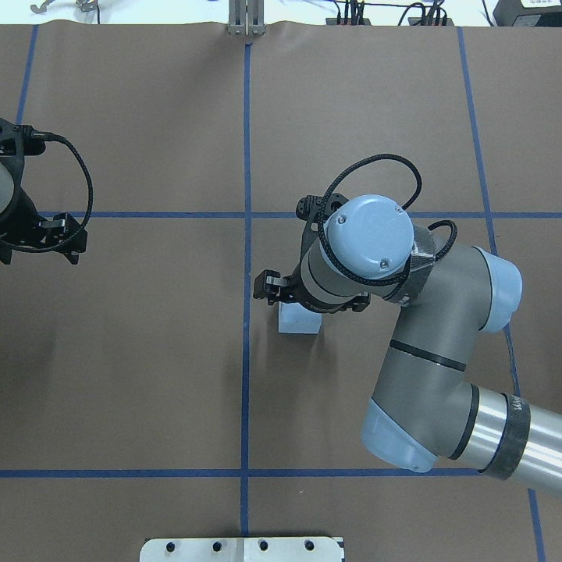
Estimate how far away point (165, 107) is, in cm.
97.5
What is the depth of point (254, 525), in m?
0.73
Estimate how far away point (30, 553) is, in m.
0.72
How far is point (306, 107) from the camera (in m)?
0.98
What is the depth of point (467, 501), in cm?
74.8
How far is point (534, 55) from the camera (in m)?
1.02
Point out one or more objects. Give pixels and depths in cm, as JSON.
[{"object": "aluminium frame post", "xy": [246, 18], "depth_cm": 99.1}]
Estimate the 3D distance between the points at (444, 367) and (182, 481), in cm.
42.2
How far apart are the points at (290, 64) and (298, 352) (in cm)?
54.6
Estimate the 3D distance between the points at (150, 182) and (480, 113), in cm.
59.8
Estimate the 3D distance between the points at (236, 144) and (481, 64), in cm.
48.9
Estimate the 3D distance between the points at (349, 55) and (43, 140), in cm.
63.3
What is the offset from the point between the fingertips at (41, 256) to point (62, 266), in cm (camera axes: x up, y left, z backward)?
-1.1, 1.4, -11.9
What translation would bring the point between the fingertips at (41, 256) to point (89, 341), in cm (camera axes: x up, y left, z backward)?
-12.5, -4.0, -8.0
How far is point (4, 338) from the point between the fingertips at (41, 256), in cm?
17.0
